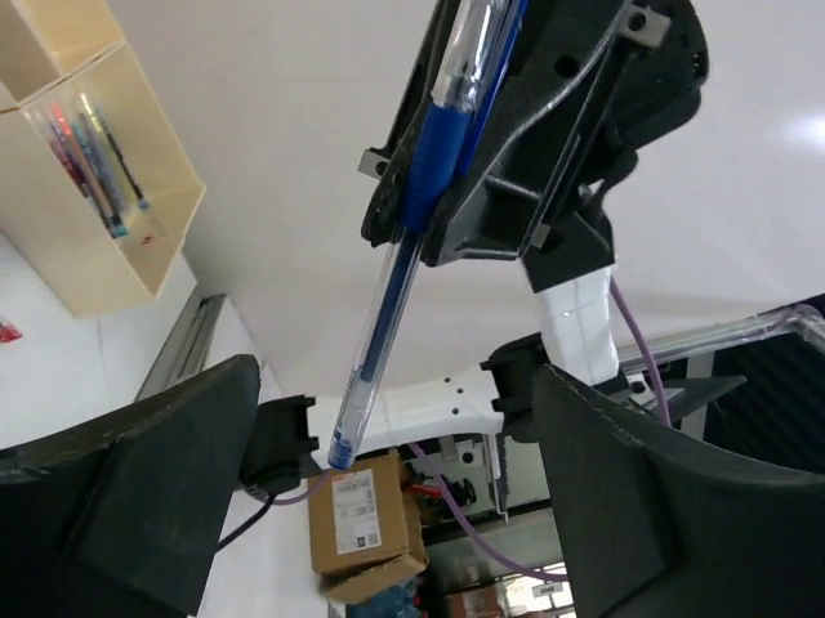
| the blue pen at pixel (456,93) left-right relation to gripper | Right |
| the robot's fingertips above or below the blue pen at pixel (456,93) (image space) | Below |
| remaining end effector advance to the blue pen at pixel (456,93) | 3.0 cm |
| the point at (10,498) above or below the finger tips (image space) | Below |
